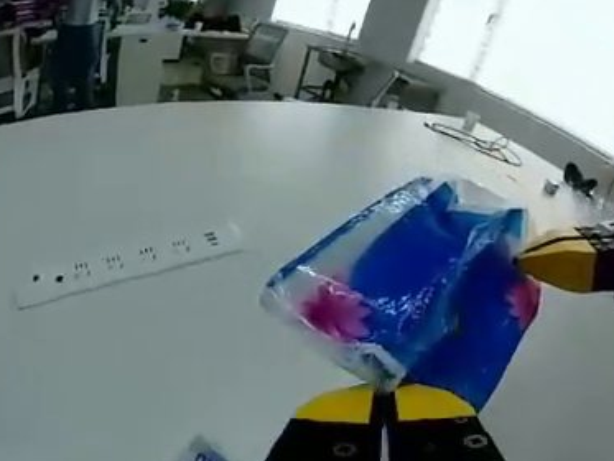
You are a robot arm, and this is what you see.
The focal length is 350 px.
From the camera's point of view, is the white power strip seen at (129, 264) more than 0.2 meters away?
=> Yes.
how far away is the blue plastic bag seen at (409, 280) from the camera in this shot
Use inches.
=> 5.3 inches.
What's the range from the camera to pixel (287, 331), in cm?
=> 32.3 centimeters.
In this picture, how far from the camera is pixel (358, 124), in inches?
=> 38.7 inches.
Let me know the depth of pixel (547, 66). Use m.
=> 1.634 meters.
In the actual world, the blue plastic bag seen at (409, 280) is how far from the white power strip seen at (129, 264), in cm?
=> 32.4 centimeters.
